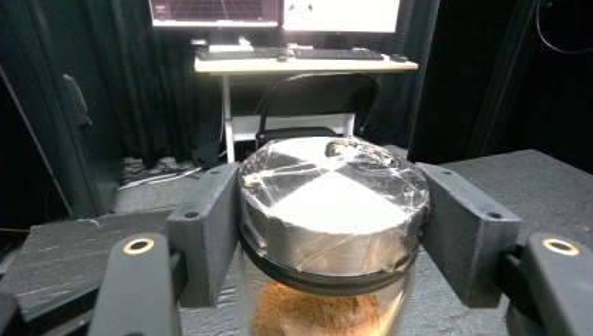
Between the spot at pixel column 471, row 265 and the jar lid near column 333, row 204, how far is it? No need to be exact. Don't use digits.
Four centimetres
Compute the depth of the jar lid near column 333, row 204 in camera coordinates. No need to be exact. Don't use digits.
Eight centimetres
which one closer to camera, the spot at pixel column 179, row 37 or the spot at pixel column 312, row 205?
The spot at pixel column 312, row 205
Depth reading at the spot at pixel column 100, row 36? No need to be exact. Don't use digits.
One hundred sixty-nine centimetres
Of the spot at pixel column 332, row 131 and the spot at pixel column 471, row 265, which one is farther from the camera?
The spot at pixel column 332, row 131
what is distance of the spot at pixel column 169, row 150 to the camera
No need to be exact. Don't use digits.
Two hundred ten centimetres
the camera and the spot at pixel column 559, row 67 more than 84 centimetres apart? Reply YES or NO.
YES
